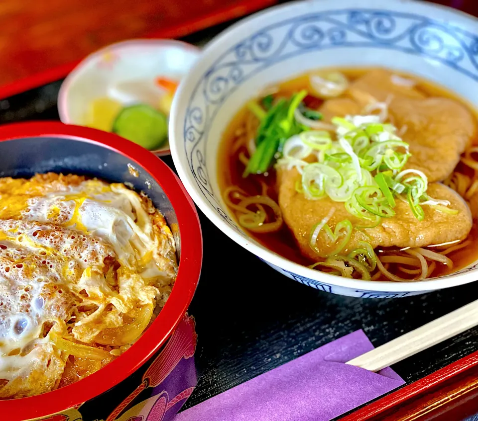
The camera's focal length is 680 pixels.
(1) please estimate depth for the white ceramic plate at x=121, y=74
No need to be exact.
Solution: approximately 45 centimeters
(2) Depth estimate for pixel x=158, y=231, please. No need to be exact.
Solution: approximately 32 centimeters
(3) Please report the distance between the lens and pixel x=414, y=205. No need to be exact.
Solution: approximately 34 centimeters
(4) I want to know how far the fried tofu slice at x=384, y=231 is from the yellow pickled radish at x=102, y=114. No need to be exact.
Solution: approximately 21 centimeters
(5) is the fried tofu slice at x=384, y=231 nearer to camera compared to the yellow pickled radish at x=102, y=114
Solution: yes
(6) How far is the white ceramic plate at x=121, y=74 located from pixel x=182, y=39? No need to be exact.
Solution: approximately 5 centimeters
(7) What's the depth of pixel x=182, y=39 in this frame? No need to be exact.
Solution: approximately 46 centimeters
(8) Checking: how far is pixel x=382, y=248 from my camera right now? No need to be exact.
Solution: approximately 34 centimeters
